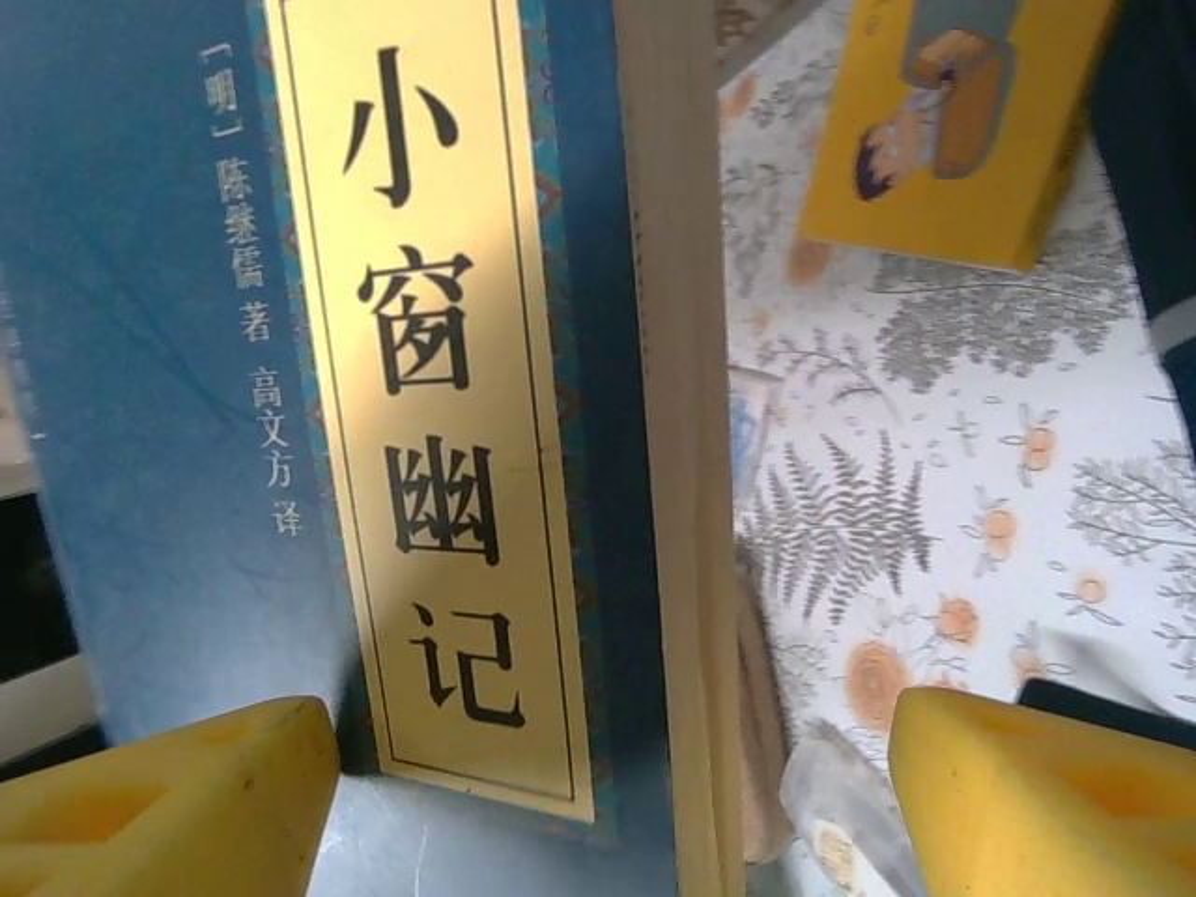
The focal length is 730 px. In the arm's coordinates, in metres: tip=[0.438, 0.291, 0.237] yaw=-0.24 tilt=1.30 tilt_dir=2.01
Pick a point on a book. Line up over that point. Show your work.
Book: pixel (957, 107)
Spot straight below the gripper: (612, 726)
Gap right in the image ≈ -0.057 m (measured in the arm's xy plane; from this camera angle, the point appears right of the landing spot)
Gap up in the image ≈ 0.254 m
Image right, in the arm's axes = (cos(yaw), sin(yaw)) = (cos(-0.24), sin(-0.24)) = (0.971, -0.238)
Image up, in the arm's axes = (-sin(yaw), cos(yaw)) = (0.238, 0.971)
Move = gap right × image right + gap up × image up = -0.057 × (0.971, -0.238) + 0.254 × (0.238, 0.971) = (0.005, 0.260) m
New position = tip + move = (0.438, 0.291) + (0.005, 0.260) = (0.443, 0.551) m
Distance to move = √(0.005² + 0.260²) = 0.260 m
Lined up before the move (within 0.02 m)? 0.260 ≥ 0.02, so no
